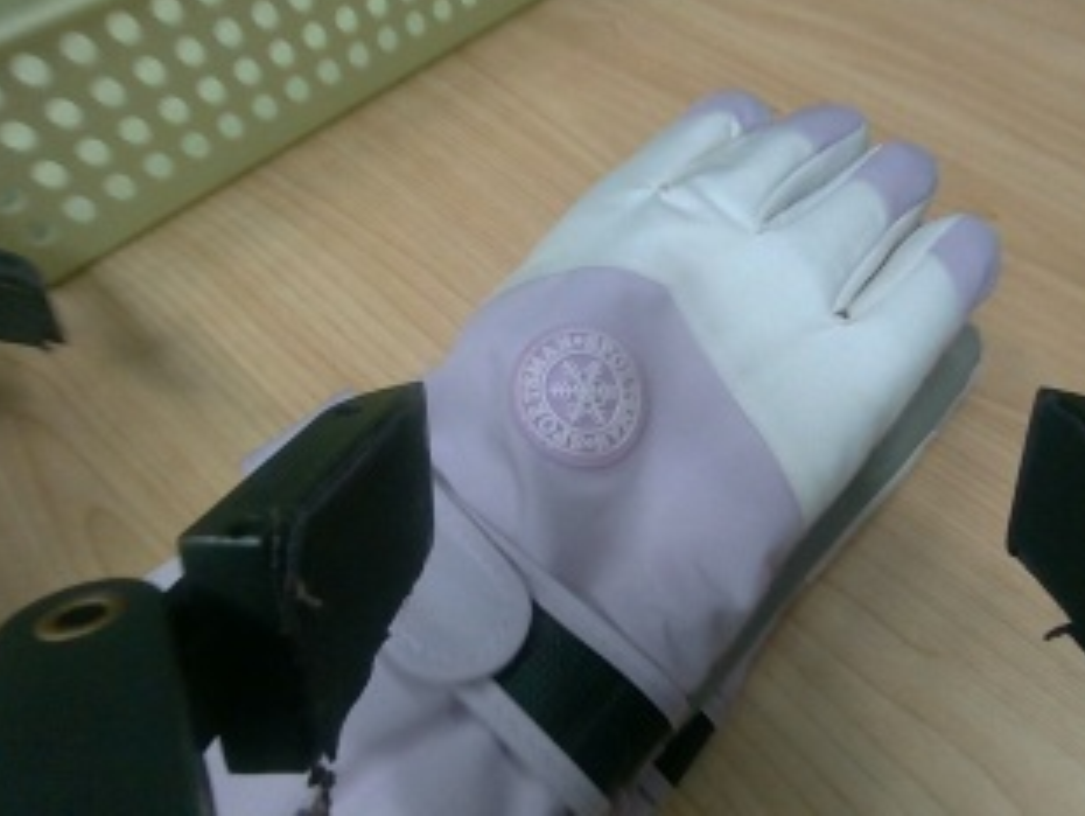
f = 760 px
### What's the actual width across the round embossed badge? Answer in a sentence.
From the image, the width of the round embossed badge is estimated at 2.6 cm.

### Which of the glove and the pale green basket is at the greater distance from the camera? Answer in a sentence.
Of the glove and the pale green basket, the camera is farther from the pale green basket.

